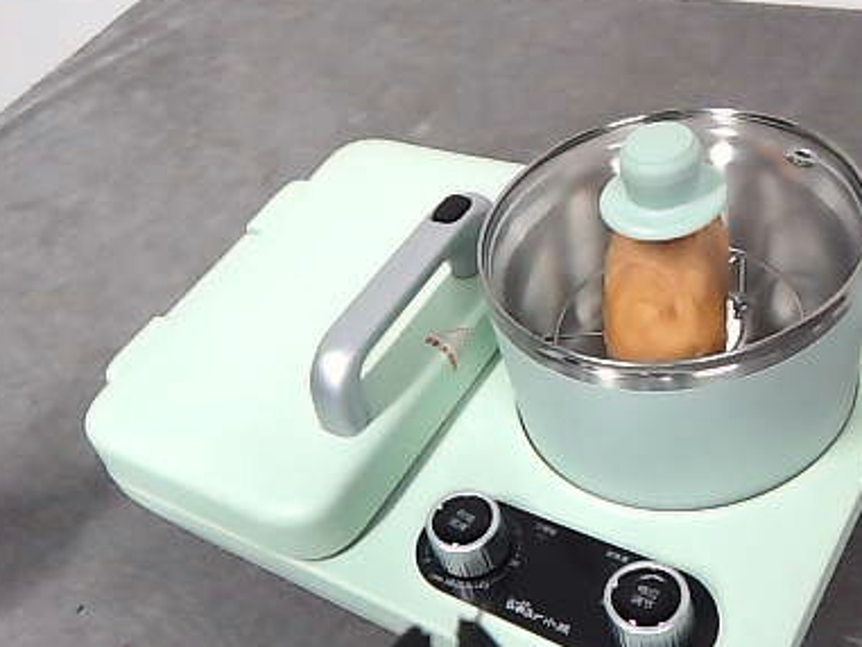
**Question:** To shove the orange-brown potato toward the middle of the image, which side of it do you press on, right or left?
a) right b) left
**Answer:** a

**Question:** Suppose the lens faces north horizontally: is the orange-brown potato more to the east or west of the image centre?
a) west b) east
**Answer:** b

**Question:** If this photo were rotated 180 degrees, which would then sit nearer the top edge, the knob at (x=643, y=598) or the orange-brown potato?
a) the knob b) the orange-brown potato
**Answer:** a

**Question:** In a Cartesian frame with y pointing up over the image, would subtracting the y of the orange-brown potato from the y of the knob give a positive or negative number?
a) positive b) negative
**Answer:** b

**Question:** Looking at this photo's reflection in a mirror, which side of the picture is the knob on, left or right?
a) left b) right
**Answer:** a

